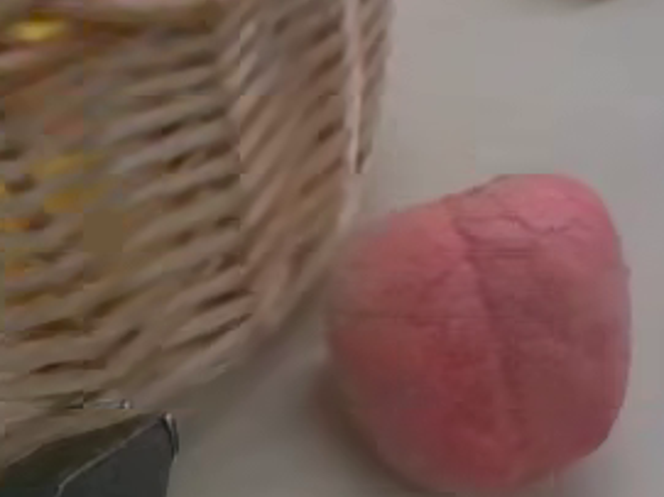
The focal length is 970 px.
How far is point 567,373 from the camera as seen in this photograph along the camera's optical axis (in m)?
0.179

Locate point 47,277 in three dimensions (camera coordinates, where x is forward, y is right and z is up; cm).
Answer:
(17.5, -5.0, -0.6)

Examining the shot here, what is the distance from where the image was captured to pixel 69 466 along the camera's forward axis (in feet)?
0.256

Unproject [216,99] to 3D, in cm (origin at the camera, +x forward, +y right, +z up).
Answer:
(17.4, -2.0, 2.5)

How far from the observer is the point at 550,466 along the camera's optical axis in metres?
0.184

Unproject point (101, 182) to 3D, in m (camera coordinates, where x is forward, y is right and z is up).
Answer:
(0.169, -0.039, 0.011)

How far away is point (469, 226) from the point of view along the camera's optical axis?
0.184 metres

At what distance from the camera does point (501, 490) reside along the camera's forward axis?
0.607ft

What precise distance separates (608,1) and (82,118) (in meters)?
0.245

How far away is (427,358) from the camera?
0.179m

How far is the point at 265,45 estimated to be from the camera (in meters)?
0.175

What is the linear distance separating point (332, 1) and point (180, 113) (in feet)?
0.122

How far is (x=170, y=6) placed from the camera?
0.150 meters

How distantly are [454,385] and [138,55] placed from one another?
79 millimetres

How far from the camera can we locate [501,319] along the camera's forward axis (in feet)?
0.588

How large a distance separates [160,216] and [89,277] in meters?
0.017
